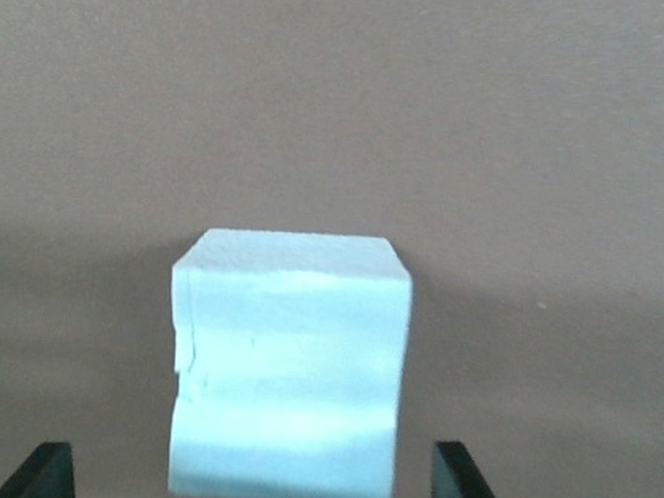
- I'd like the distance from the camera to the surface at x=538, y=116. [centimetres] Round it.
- Approximately 20 cm.
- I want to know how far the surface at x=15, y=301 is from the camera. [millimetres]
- That's 197 mm.
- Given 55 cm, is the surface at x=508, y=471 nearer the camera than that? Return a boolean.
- True
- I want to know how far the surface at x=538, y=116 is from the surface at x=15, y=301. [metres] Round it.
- Somewhere around 0.18 m.
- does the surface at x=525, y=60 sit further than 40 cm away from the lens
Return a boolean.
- False
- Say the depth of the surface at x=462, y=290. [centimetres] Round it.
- Roughly 21 cm.
